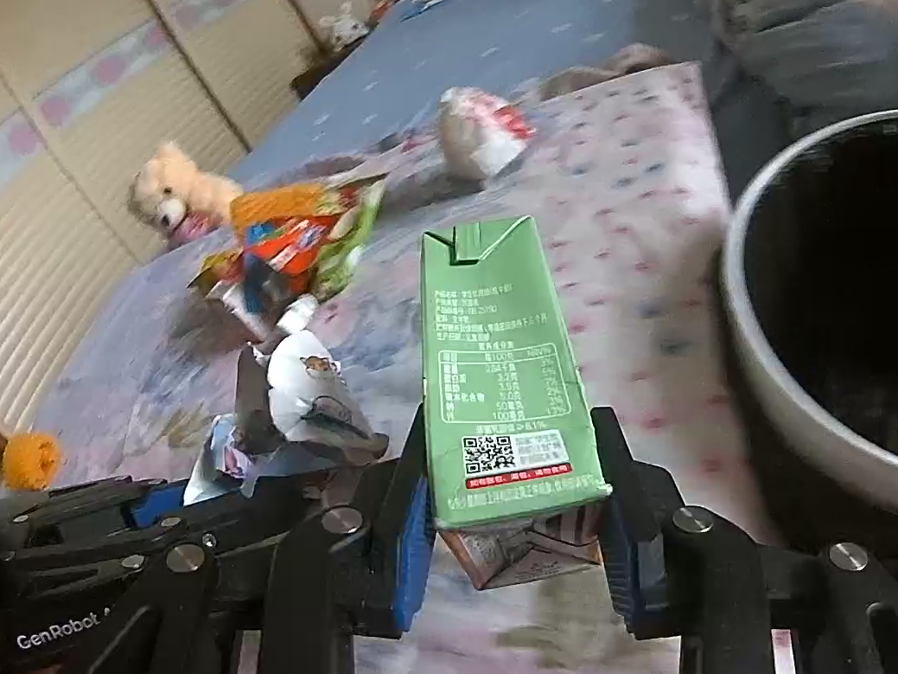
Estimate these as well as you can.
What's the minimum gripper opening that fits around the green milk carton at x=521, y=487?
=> 3.2 centimetres or so.
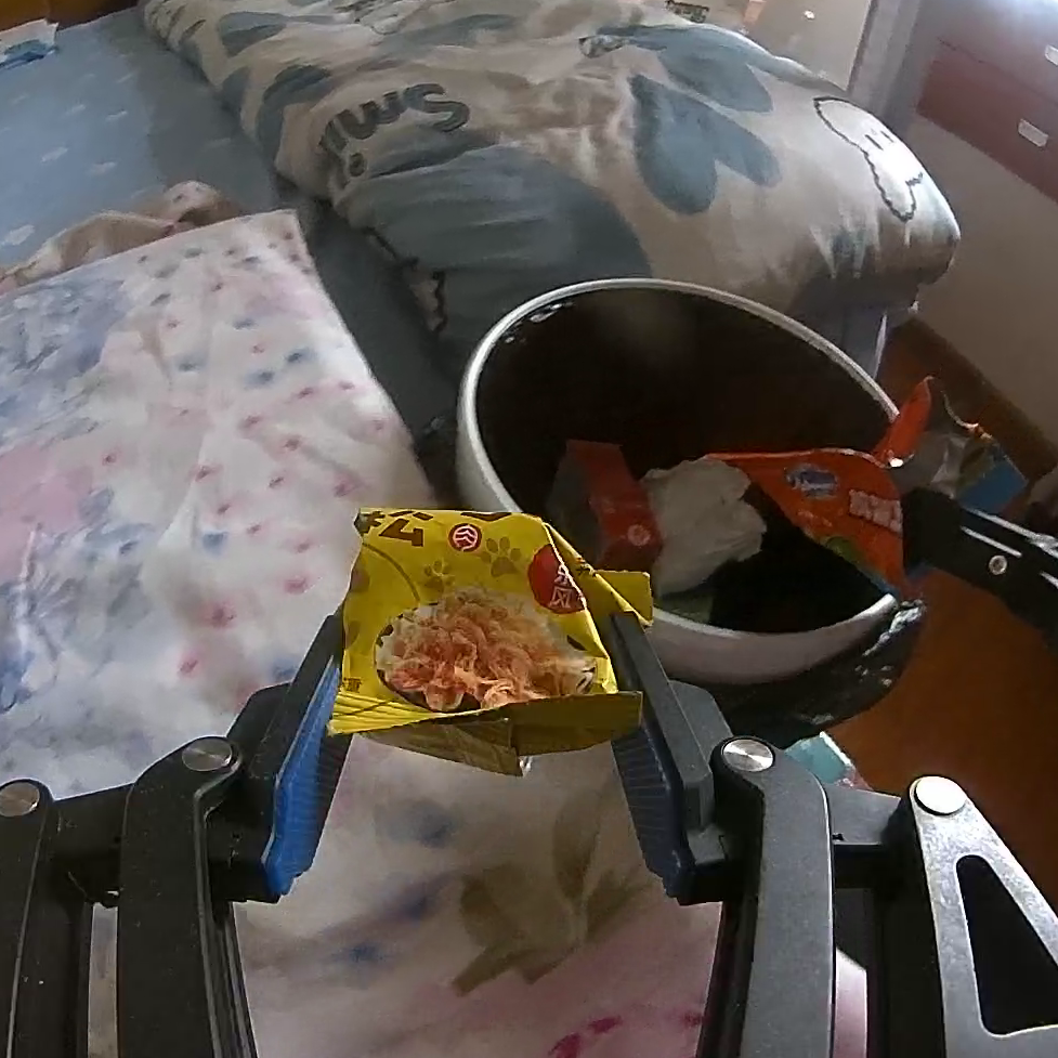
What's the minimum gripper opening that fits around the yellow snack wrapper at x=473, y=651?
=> 4.3 centimetres or so.
